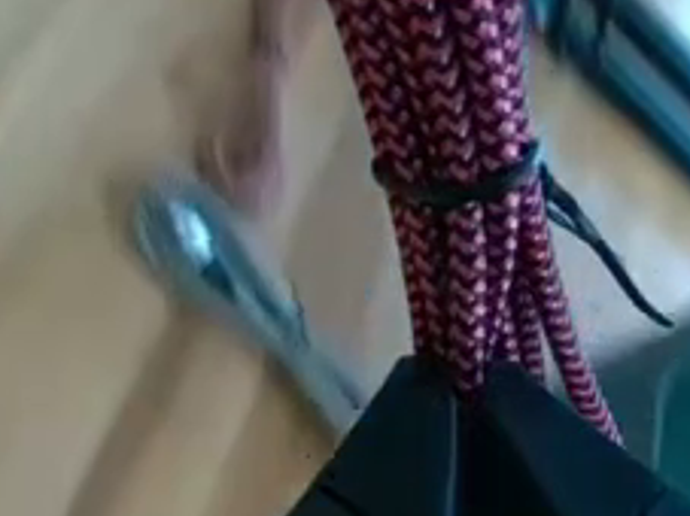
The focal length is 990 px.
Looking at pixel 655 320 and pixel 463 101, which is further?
pixel 655 320

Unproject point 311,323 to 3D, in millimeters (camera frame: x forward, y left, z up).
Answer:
(394, 13, -26)

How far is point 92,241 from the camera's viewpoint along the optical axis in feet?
1.137

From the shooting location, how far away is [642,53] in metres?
0.566

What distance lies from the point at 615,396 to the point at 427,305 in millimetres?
353

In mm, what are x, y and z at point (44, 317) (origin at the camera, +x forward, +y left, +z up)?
(329, 99, -19)

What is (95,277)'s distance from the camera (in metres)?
0.344

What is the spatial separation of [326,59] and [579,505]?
381 mm

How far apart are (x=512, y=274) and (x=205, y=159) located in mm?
295

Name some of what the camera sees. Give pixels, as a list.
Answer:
- cable (436, 19)

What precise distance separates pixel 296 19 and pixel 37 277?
0.556 ft

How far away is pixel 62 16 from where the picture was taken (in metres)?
0.362

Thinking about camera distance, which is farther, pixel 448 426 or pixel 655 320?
pixel 655 320

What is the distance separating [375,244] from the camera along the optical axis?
42.5cm

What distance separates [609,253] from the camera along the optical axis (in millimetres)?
520

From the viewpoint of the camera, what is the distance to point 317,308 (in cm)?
39.8

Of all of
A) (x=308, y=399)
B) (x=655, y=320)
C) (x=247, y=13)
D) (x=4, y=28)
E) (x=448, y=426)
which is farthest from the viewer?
(x=655, y=320)

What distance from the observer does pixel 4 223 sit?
33.0 centimetres
